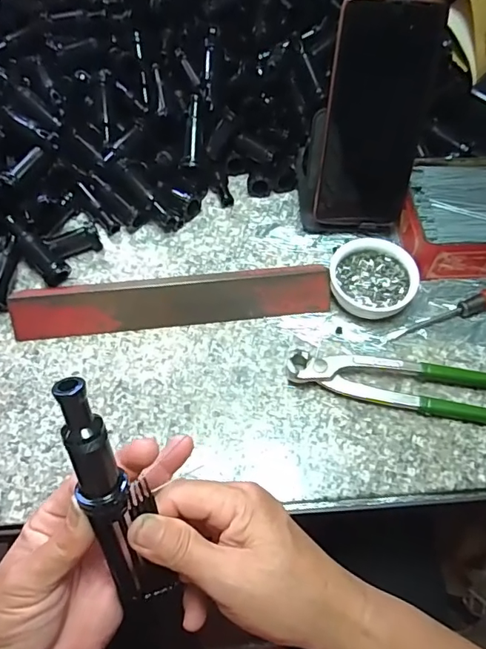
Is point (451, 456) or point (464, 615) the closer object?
point (451, 456)

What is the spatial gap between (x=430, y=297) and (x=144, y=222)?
10.71 inches

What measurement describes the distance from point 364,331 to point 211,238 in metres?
0.166

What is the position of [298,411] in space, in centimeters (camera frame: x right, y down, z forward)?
(4.3, 6.8, 38.2)

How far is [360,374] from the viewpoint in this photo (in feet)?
1.299

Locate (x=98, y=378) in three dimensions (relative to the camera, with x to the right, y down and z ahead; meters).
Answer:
(-0.114, 0.044, 0.395)

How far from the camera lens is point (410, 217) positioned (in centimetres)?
43.6

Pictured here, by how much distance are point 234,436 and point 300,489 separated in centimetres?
6.2

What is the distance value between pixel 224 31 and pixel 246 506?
470 millimetres

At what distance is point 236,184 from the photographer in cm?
50.9

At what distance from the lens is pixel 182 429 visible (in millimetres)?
375

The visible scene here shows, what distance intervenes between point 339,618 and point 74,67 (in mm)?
503

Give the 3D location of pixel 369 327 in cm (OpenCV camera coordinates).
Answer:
(10.8, 0.3, 42.1)

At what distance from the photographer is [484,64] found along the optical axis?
0.503m

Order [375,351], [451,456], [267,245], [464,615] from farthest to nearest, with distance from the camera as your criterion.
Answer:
[464,615] → [267,245] → [375,351] → [451,456]

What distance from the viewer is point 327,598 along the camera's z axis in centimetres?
23.3

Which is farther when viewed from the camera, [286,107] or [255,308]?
[286,107]

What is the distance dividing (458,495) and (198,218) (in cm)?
32.8

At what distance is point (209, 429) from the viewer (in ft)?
1.231

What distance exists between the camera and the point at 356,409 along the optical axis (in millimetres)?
383

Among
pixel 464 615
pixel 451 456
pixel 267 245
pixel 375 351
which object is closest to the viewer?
pixel 451 456

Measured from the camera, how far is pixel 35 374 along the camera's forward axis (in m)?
0.399

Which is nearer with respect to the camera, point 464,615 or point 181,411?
point 181,411
